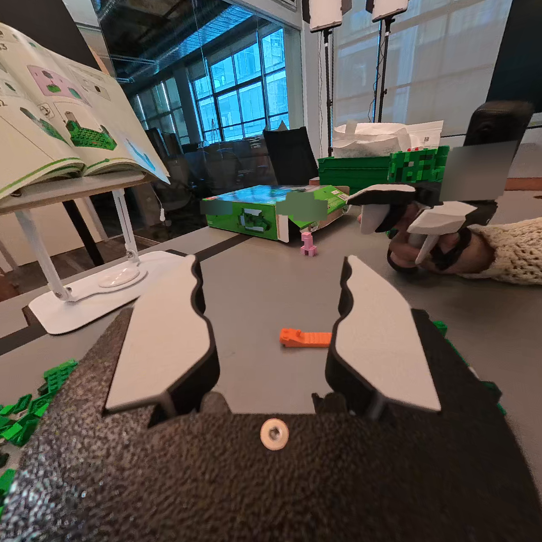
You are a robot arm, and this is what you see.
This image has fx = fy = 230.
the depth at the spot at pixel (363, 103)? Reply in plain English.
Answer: Relative to the camera, the spot at pixel (363, 103) sits at a depth of 3701 millimetres.
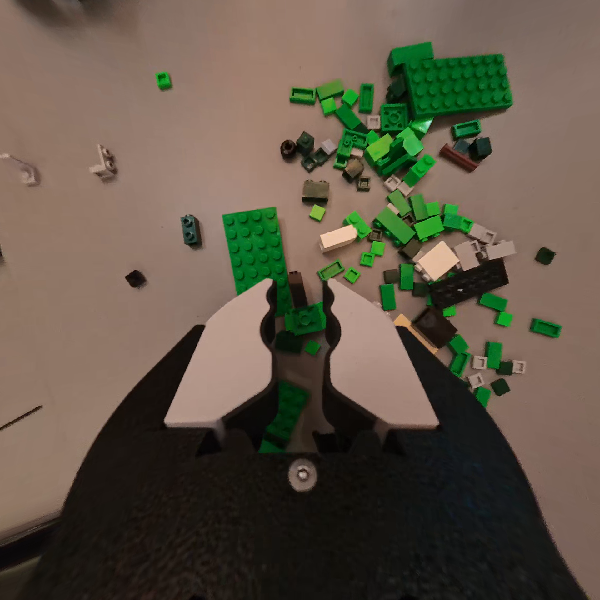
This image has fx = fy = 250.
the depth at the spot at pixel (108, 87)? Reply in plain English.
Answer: Relative to the camera, the spot at pixel (108, 87) sits at a depth of 159 millimetres.
